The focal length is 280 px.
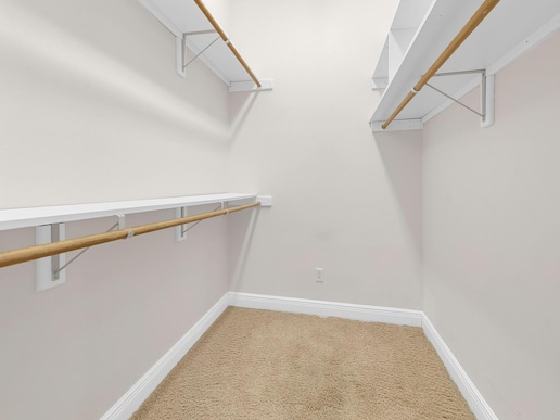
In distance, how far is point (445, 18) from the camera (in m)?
0.84

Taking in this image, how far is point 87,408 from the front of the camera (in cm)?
102

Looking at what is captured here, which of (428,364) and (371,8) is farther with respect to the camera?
(371,8)

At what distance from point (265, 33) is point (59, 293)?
214 centimetres

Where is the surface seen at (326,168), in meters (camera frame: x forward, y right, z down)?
(2.11, 0.35, -0.32)

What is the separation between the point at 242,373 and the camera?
4.91ft

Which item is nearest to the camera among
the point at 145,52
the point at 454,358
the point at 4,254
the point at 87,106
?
the point at 4,254

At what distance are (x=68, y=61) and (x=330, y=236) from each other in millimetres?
1775

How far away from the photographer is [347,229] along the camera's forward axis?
6.91 ft

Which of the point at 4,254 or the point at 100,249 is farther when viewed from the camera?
the point at 100,249

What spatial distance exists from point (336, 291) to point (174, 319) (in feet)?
3.87

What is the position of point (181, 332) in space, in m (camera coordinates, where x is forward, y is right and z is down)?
(1.62, -0.56, 0.70)

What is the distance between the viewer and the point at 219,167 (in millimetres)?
2083

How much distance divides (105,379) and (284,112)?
190cm

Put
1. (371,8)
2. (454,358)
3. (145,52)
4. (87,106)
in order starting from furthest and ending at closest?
(371,8)
(454,358)
(145,52)
(87,106)

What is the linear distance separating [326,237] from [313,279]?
0.35m

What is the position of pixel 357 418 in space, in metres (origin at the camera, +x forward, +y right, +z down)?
(1.24, 0.34, 0.90)

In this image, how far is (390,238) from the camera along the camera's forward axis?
2.04 metres

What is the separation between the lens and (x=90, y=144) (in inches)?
39.2

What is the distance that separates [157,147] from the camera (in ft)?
4.45

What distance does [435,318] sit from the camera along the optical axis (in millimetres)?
1754

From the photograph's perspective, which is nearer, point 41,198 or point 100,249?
point 41,198

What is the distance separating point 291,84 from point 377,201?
3.61ft
